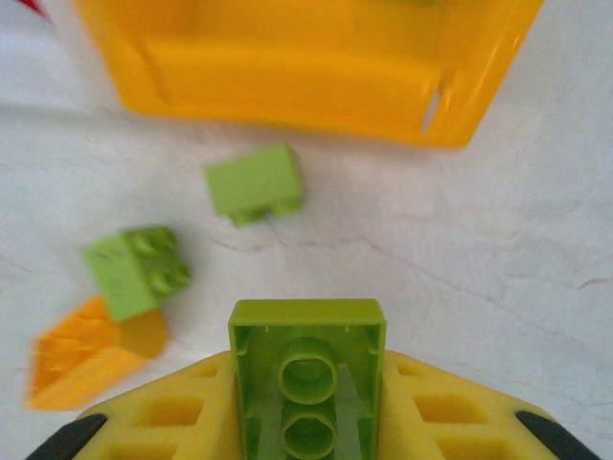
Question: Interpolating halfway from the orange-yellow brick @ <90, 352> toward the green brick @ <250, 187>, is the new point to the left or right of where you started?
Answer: right

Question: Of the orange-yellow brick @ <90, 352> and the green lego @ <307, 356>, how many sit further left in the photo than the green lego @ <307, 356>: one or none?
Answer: one

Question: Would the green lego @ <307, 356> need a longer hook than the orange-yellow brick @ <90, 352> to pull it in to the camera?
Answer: no

